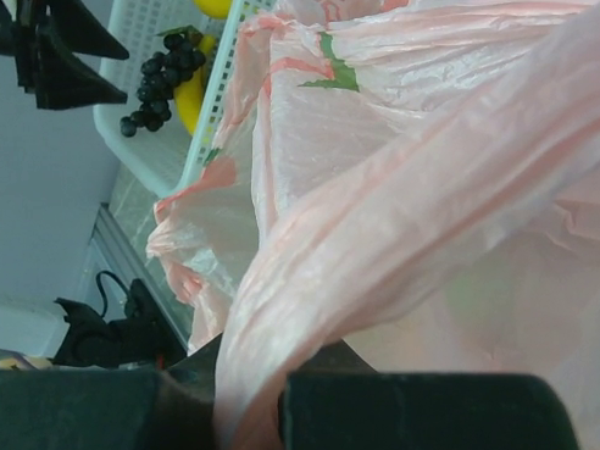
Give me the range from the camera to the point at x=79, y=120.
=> The depth of the point at x=79, y=120 is 75.1 cm.
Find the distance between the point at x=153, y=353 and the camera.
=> The distance between the lens and the point at x=153, y=353 is 66.5 cm.
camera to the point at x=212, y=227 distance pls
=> Looking through the camera, the point at x=212, y=227 is about 34.8 cm away.
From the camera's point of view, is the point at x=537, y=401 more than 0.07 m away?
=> no
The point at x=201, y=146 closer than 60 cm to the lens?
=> yes
